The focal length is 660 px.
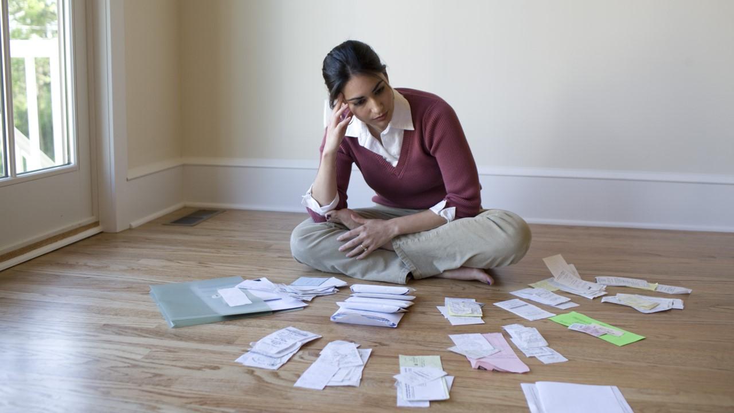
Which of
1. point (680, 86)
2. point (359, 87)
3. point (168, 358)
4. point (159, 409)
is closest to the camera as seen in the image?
point (159, 409)

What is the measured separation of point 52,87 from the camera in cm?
287

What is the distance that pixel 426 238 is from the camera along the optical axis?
2.44m

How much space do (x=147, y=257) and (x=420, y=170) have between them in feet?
3.99

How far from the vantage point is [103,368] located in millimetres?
1691

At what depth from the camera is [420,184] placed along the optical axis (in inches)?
99.0

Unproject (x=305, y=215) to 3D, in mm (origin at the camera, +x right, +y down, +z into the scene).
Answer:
(-347, 54, 3736)

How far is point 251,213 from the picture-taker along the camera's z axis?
3754 mm

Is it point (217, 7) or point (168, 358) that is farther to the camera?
point (217, 7)

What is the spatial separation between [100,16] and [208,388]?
6.94 feet

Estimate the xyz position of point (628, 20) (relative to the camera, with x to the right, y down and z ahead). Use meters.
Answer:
(1.36, -0.97, 3.43)

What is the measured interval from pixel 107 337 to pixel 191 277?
0.62m

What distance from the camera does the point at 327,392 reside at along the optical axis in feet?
5.16

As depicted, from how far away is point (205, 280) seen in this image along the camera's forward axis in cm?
244

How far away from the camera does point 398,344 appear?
1876 mm

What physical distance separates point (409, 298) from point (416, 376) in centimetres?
57

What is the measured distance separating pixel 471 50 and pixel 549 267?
1.45 meters

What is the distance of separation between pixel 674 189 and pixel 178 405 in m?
2.93

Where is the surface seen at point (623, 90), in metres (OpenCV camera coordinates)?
(1.36, -0.62, 3.49)

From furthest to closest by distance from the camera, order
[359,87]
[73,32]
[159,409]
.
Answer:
[73,32]
[359,87]
[159,409]

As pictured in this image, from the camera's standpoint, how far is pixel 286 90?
12.4 feet

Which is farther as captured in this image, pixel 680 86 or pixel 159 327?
pixel 680 86

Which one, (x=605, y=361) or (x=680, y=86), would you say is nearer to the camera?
(x=605, y=361)
